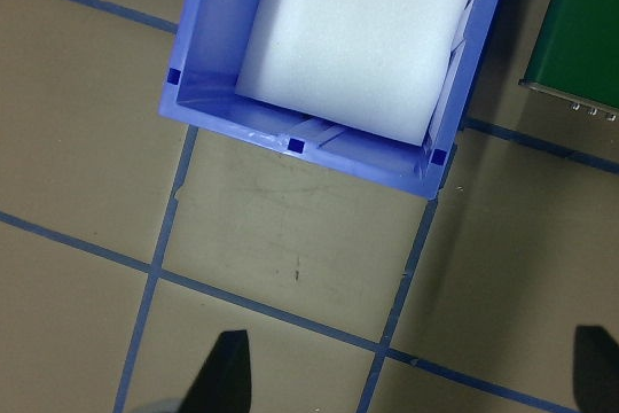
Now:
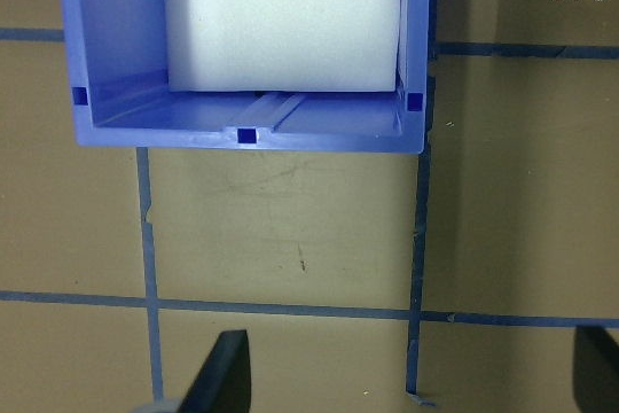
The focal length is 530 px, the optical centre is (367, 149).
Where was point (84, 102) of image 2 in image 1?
[174, 82]
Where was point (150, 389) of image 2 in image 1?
[126, 348]
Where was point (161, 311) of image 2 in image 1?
[160, 280]
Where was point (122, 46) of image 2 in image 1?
[214, 47]
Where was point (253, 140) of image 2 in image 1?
[300, 150]
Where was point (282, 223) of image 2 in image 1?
[290, 233]
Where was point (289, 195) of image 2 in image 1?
[304, 210]
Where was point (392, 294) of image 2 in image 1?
[367, 324]
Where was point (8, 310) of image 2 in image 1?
[27, 241]
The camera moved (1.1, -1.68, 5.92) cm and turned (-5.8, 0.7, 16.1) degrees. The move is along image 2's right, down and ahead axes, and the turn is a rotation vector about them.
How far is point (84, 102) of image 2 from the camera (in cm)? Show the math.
Same point in image 1: (174, 82)
Lens distortion: small
Without the rotation = (174, 82) rotated by (5.8, -0.7, -16.1) degrees = (145, 85)
Parallax in x = 145 - 84 = 61 px
Pixels from centre = 145 - 367 = -222 px
Depth = (focal length × move right - pixels from centre × move ahead) / parallax = (530 × 1.1 - (-222) × 5.92) / 61 = (583 - (-1314.24)) / 61 = 1897.24 / 61 = 31.1 cm
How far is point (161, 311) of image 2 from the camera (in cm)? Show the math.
Same point in image 1: (160, 280)
Lens distortion: small
Without the rotation = (160, 280) rotated by (5.8, -0.7, -16.1) degrees = (194, 277)
Parallax in y = 277 - 311 = -34 px
Pixels from centre = 277 - 149 = 128 px
Depth = (focal length × move down - pixels from centre × move ahead) / parallax = (530 × (-1.68) - 128 × 5.92) / (-34) = (-890.4 - 757.76) / (-34) = -1648.16 / (-34) = 48.5 cm
